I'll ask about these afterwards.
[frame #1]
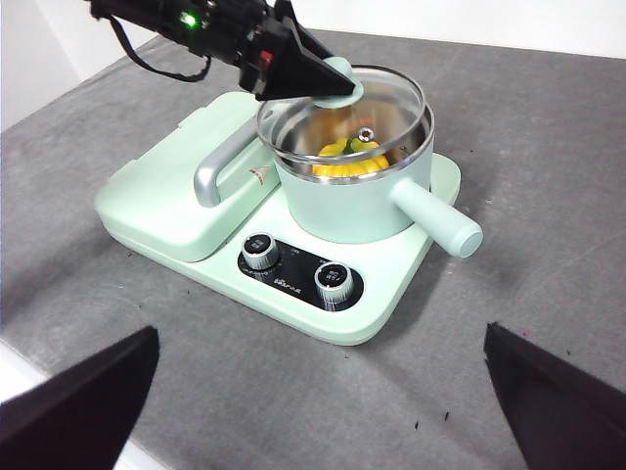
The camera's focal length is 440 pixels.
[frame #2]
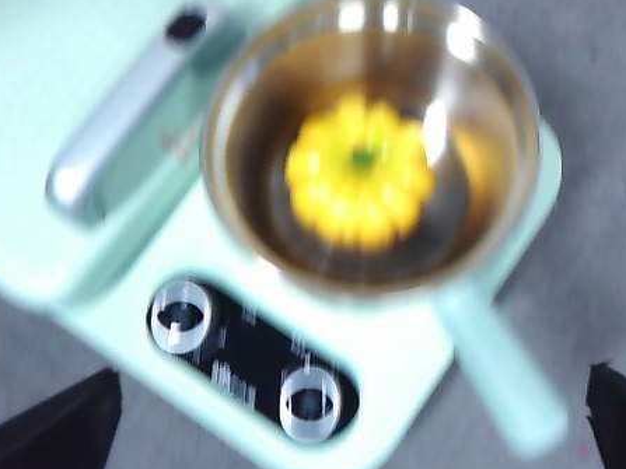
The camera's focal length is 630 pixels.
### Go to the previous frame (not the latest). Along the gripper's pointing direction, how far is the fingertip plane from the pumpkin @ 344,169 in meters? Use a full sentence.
Moving straight along its axis, the tool tip reaches the level of the pumpkin @ 344,169 after 0.267 m.

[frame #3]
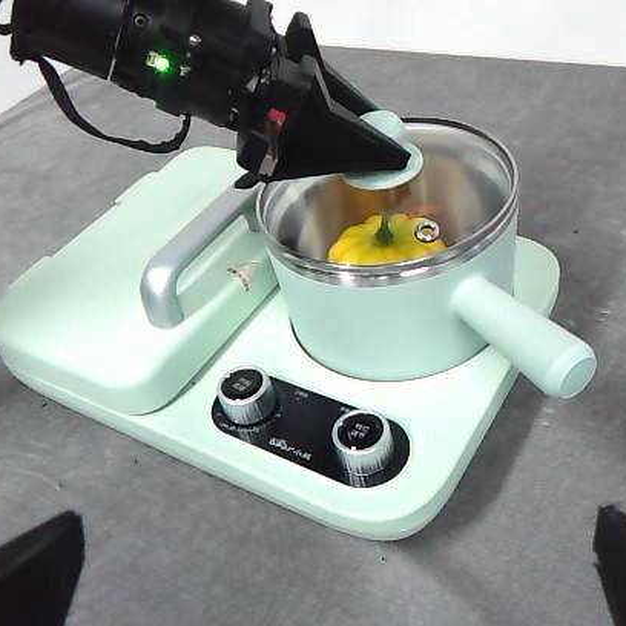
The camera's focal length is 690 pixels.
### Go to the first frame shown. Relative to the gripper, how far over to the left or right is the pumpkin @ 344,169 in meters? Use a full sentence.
The off-center distance of the pumpkin @ 344,169 from the gripper centerline is 0.020 m right.

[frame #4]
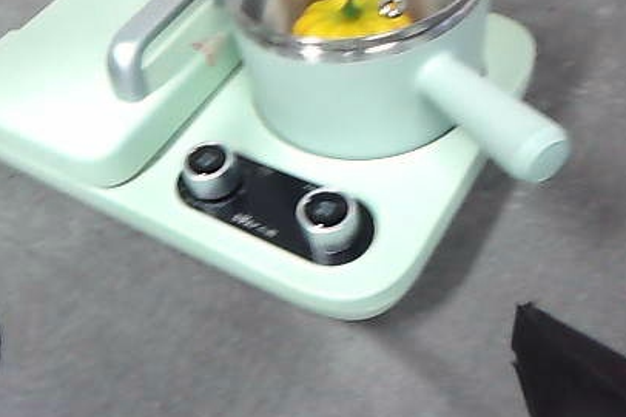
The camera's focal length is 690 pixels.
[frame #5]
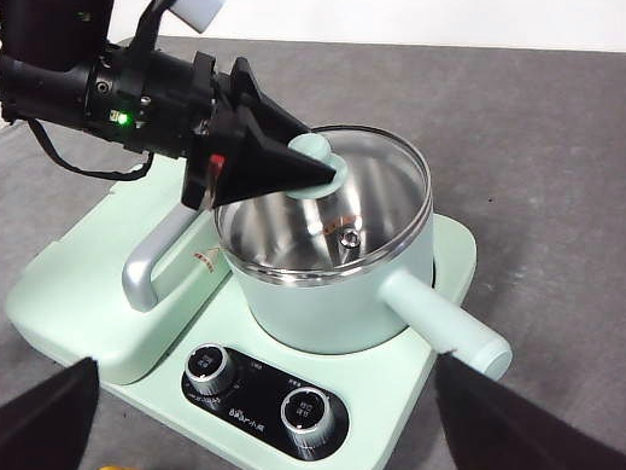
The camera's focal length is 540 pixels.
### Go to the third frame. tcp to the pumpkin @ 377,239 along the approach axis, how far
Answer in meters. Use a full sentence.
Ignoring sideways offset, the pumpkin @ 377,239 is ahead of the fingertips along the tool axis by 0.332 m.

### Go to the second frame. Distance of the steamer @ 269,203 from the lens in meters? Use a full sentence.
From where the picture was taken, the steamer @ 269,203 is about 0.312 m away.

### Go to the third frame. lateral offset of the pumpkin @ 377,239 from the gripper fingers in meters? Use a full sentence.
For the fingers to line up with the pumpkin @ 377,239, the hand should shift 0.025 m right.

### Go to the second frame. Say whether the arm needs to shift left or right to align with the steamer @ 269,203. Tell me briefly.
The steamer @ 269,203 lies to the gripper's left.

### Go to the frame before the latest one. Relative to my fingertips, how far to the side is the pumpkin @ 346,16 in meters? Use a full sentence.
The side offset from the fingertips to the pumpkin @ 346,16 works out to 0.056 m right.

